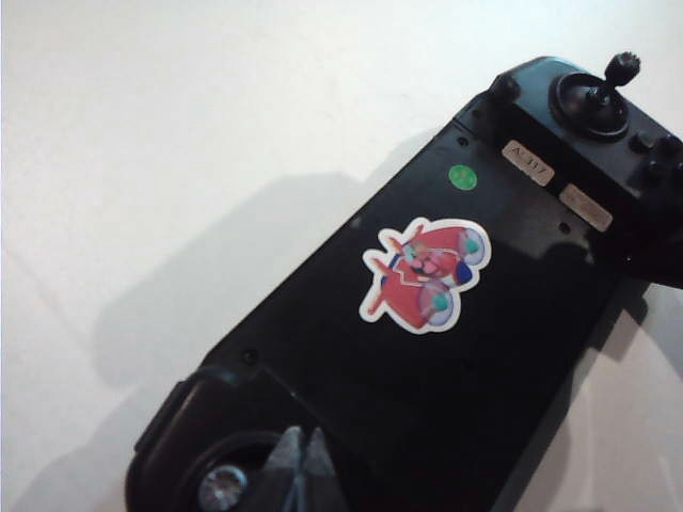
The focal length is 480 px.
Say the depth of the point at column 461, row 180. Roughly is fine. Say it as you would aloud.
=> sixteen centimetres
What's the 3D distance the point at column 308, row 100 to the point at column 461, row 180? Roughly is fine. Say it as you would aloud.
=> seven centimetres
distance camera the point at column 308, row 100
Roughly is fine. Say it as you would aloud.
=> nineteen centimetres
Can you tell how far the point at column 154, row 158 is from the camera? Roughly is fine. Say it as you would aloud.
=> seventeen centimetres
